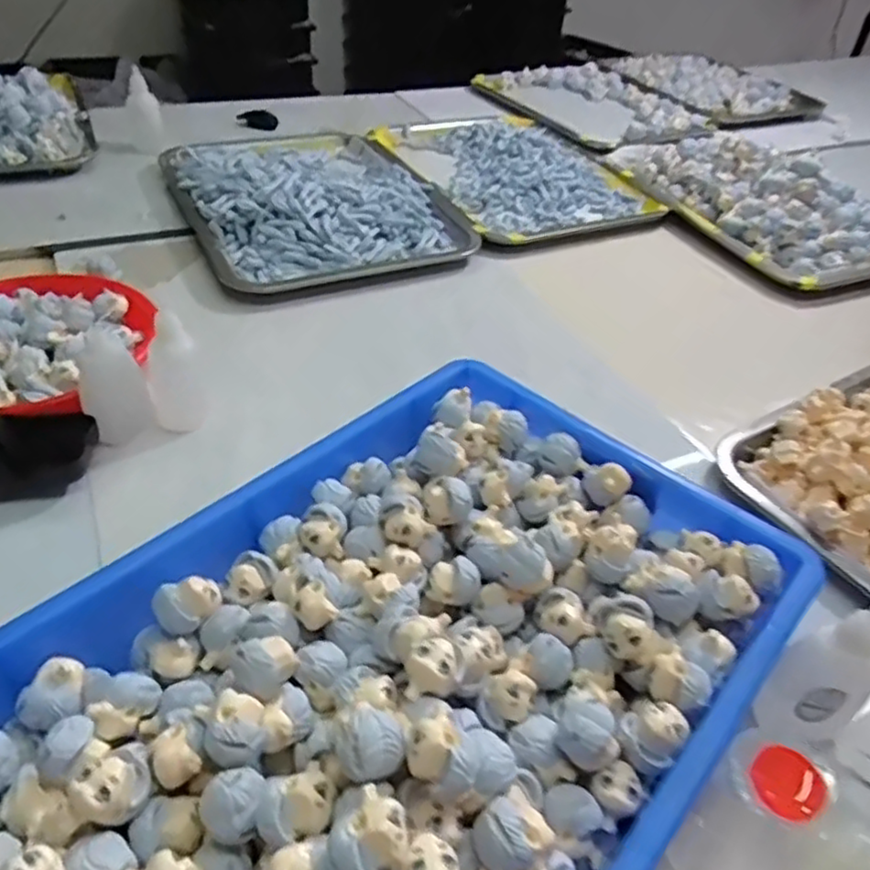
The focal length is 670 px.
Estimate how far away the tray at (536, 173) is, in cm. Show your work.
Edges: (367, 133), (666, 213)
Actual size ≈ 38.9 cm
Size in pixels = √((666 − 367)² + (213 − 133)²) = 310 px
Depth = focal length × actual size ÷ size in pixels = 670 × 38.9 ÷ 310 = 84.1 cm
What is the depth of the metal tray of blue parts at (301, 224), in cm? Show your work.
Edges: (159, 160), (480, 243)
Actual size ≈ 35.9 cm
Size in pixels = √((480 − 159)² + (243 − 160)²) = 332 px
Depth = focal length × actual size ÷ size in pixels = 670 × 35.9 ÷ 332 = 72.4 cm
